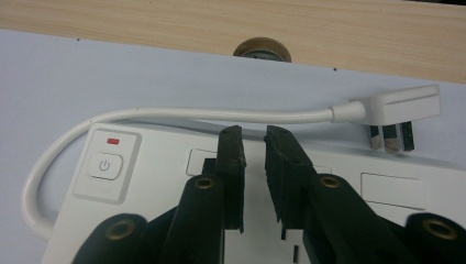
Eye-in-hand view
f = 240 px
Question: Any idea how wide the power button at column 103, row 168 is in cm? Tell me briefly.
Answer: The real-world width of the power button at column 103, row 168 is close to 1.3 centimetres.

